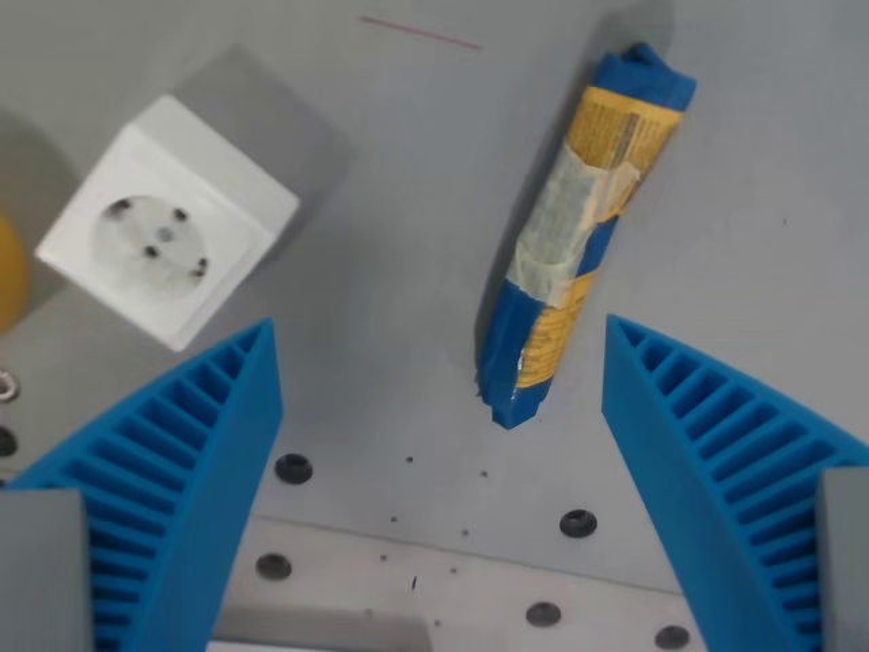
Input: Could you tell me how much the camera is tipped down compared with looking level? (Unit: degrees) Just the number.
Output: 64
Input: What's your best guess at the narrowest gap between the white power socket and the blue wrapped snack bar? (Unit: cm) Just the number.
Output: 8.5
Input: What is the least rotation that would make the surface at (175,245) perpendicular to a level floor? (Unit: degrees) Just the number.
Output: 74
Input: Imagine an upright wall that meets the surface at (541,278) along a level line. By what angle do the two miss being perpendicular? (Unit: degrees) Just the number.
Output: 53
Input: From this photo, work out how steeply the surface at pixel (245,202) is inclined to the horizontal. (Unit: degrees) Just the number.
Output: 89
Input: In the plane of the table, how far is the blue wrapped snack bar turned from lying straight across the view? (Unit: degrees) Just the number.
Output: 71
